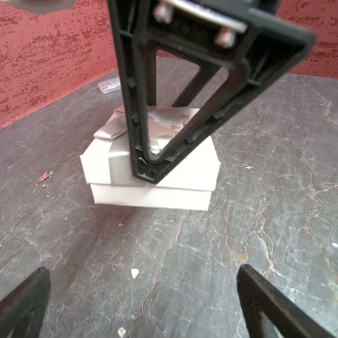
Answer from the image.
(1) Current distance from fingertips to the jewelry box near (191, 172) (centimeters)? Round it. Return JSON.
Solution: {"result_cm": 5}
